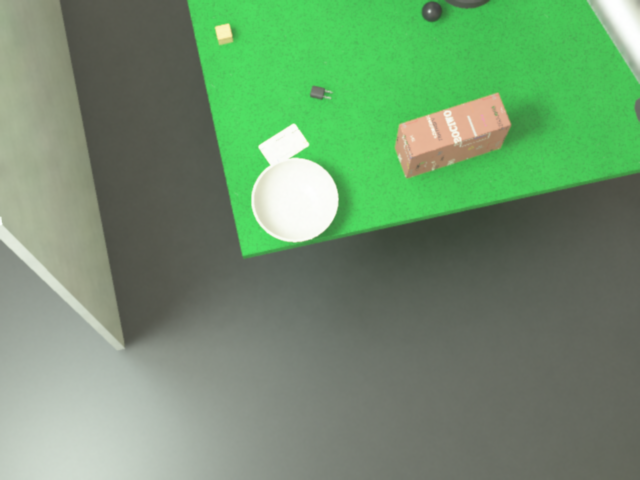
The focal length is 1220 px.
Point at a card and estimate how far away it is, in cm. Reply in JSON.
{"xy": [283, 145], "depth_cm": 243.6}
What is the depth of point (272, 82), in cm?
246.9
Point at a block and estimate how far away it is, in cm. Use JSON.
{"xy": [224, 34], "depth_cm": 246.3}
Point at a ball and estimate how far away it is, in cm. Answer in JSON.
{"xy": [431, 11], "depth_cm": 246.2}
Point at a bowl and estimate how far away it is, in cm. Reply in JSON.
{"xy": [294, 200], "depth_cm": 240.6}
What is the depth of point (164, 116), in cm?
312.9
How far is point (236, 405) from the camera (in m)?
2.954
